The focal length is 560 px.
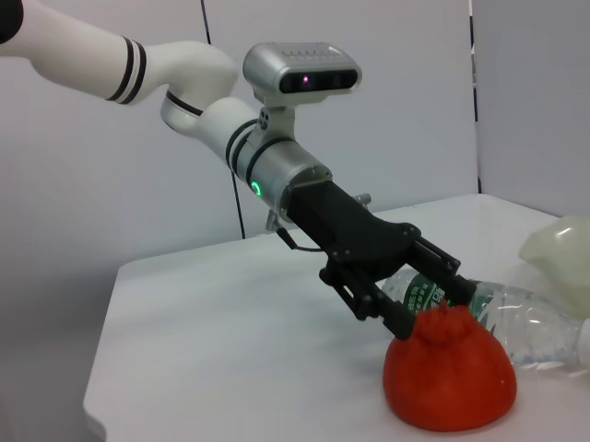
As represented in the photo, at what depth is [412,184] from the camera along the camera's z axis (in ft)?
3.016

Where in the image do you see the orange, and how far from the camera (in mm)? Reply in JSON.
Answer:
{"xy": [452, 378], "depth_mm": 357}

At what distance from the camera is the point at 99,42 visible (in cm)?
45.6

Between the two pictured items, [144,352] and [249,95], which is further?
[249,95]

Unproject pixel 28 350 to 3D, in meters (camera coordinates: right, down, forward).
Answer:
(-0.413, 0.194, 0.852)

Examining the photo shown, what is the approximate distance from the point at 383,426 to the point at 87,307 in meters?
0.606

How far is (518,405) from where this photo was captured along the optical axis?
15.14 inches

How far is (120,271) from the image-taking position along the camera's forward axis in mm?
795

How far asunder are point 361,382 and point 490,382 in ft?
0.364

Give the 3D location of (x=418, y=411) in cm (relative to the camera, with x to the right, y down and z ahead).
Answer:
(7.6, 12.2, 36.4)

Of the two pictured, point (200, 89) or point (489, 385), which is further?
point (200, 89)

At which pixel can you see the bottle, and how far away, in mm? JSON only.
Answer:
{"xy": [521, 318], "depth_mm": 411}

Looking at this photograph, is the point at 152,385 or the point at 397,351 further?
the point at 152,385

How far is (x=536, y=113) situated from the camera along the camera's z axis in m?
0.762

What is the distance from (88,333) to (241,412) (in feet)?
1.726

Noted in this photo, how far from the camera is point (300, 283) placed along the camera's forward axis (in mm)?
654

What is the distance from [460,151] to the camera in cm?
91.7

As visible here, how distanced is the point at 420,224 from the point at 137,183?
16.50 inches

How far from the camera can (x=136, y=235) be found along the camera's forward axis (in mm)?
843
